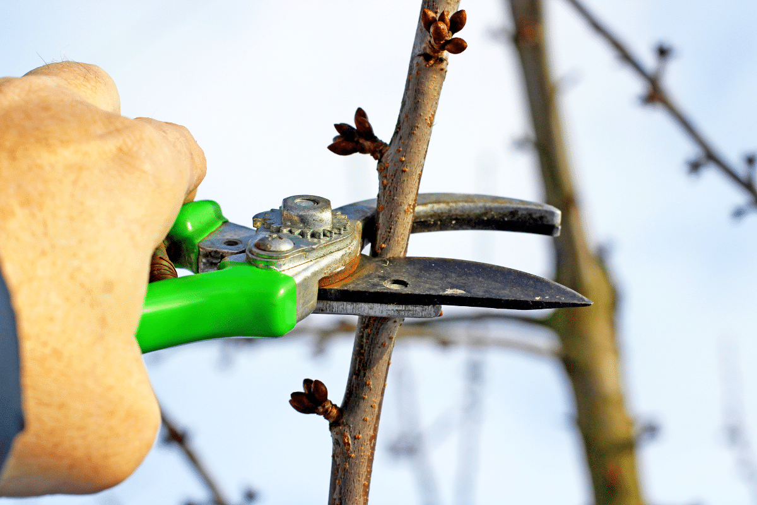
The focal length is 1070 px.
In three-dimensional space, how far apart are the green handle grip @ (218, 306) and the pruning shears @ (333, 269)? Approx. 3.2 cm.
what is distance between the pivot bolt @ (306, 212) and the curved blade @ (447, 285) Approx. 3.7 cm.
